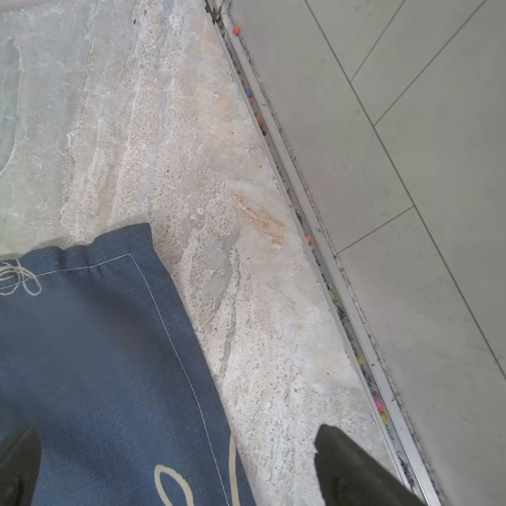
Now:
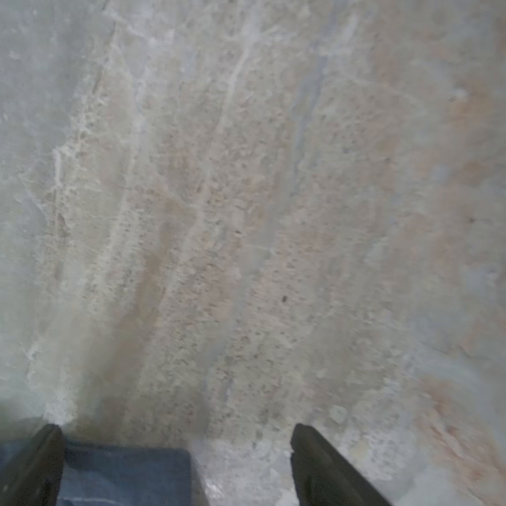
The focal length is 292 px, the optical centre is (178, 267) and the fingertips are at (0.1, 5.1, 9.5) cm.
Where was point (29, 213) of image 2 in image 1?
[58, 157]
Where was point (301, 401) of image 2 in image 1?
[183, 209]
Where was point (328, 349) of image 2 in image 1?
[189, 186]
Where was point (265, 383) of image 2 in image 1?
[167, 204]
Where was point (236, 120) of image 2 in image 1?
[137, 114]
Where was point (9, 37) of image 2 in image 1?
[47, 101]
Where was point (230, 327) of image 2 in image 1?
[147, 185]
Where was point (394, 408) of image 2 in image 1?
[223, 204]
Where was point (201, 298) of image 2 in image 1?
[134, 176]
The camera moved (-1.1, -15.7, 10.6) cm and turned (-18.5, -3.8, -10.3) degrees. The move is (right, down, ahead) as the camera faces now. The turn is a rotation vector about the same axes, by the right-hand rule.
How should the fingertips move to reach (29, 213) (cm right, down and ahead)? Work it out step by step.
Match in image 1: (58, 157)
Lens distortion: small, but non-square pixels can throw off triangulation
Depth ≈ 10.1 cm
Right of the camera = (x − centre x) × depth ÷ focal length = (29 − 178) × 10.1 ÷ 292 = -5.2 cm
Down from the camera = (y − centre y) × depth ÷ focal length = (213 − 267) × 10.1 ÷ 292 = -1.9 cm
From the fingertips = (right, down, depth) − fingertips = (-5.2, -1.9, 10.1) − (0.1, 5.1, 9.5) = (-5.3, -7.0, 0.6) cm
Between the fingers? no
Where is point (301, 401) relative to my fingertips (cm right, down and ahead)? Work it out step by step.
Match in image 1: (183, 209)
Lens distortion: small
Without the rotation = (183, 209) rotated by (18.5, 3.8, 10.3) degrees = (225, 104)
Shift in y = 104 − 401 = -297 px
Pixels from centre = 104 − 267 = -163 px
Depth = (focal length × move down − pixels from centre × move ahead) ÷ shift = (292 × (-15.7) − (-163) × 10.6) ÷ (-297) = (-4584.4 − (-1727.8)) ÷ (-297) = -2856.6 ÷ (-297) = 9.6 cm
Right of the camera ≈ 4.1 cm
Down from the camera ≈ 4.1 cm
From the fingertips = (right, down, depth) − fingertips = (4.1, 4.1, 9.6) − (0.1, 5.1, 9.5) = (4.0, -1.0, 0.1) cm
Between the fingers? maybe
